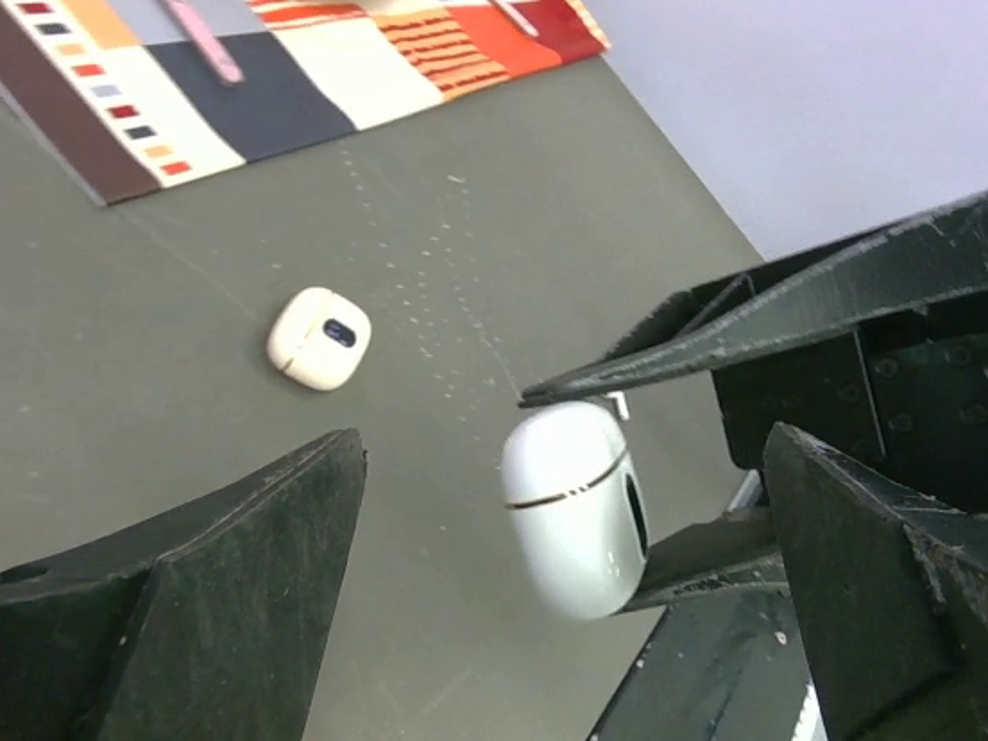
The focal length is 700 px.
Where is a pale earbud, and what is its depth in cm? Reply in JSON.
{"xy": [573, 498], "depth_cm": 13.5}
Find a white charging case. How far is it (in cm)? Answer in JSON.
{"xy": [323, 335], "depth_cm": 35.0}
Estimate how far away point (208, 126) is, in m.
0.395
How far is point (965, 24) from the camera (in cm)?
62.2
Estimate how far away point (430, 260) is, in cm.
45.2
